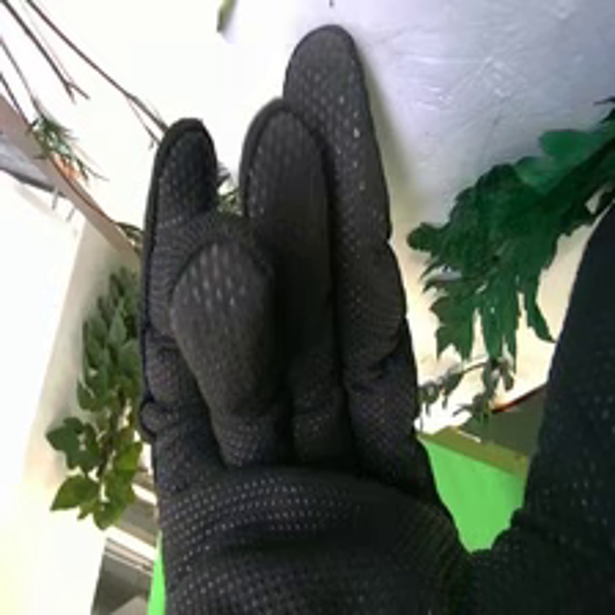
distance from camera to pixel (127, 333) ... 2.62 m.
more distant of pixel (91, 487) / pixel (23, 341) ... Pixel (91, 487).
Euclidean distance pixel (91, 487) to pixel (127, 333) ... 0.77 m.
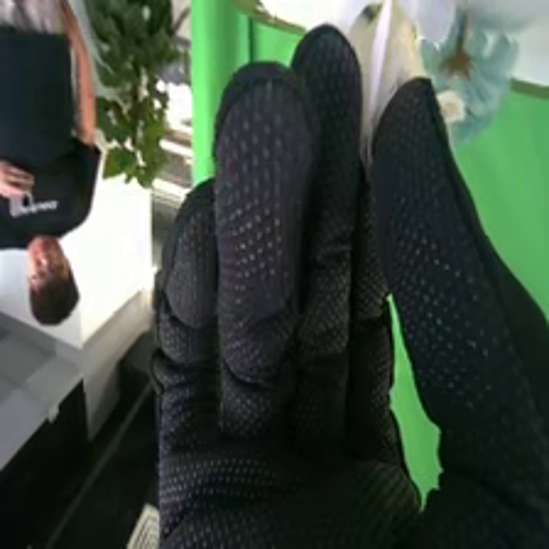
distance from camera to pixel (11, 275) ... 2.58 m.
more distant of pixel (398, 405) / pixel (123, 143) ... Pixel (123, 143).
Euclidean distance pixel (11, 275) to pixel (158, 64) ... 1.79 m.
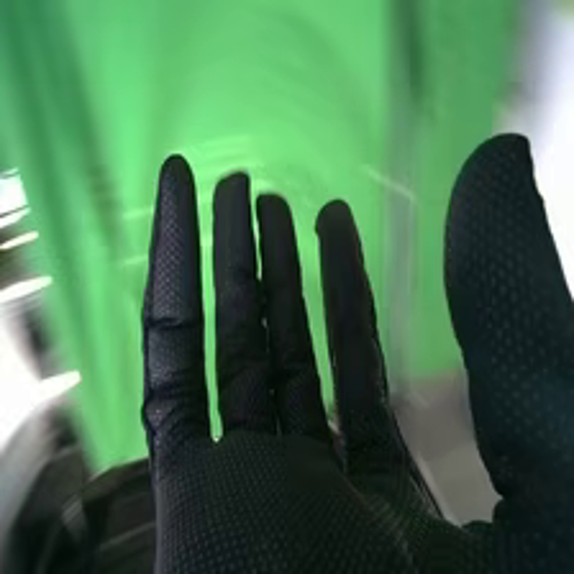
distance from camera to pixel (116, 398) ... 1.23 m.
Euclidean distance pixel (142, 270) to pixel (260, 98) ... 0.59 m.
